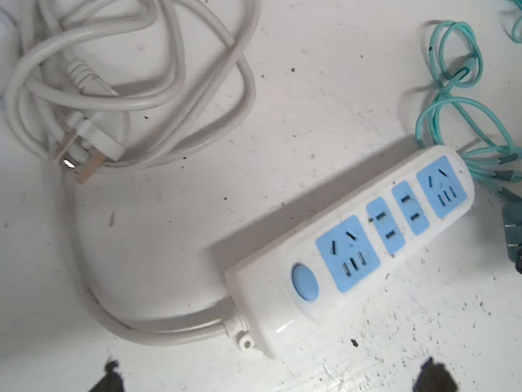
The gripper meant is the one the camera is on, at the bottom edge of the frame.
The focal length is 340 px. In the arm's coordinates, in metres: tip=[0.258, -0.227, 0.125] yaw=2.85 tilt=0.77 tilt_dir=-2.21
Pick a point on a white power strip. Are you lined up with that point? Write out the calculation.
White power strip: at (351, 241)
Where the gripper would land if it went straight down: (206, 338)
Gap right in the image ~ 0.085 m
Gap up in the image ~ 0.050 m
Image right, in the arm's axes = (cos(yaw), sin(yaw)) = (cos(2.85), sin(2.85)) = (-0.958, 0.287)
Image up, in the arm's axes = (-sin(yaw), cos(yaw)) = (-0.287, -0.958)
Move = gap right * image right + gap up * image up = 0.085 * (-0.958, 0.287) + 0.050 * (-0.287, -0.958) = (-0.096, -0.024) m
Goal = tip + move = (0.258, -0.227) + (-0.096, -0.024) = (0.162, -0.251) m
Length of the move = sqrt((-0.096)**2 + (-0.024)**2) = 0.099 m
Lined up (within 0.02 m)? 0.099 >= 0.02, so no
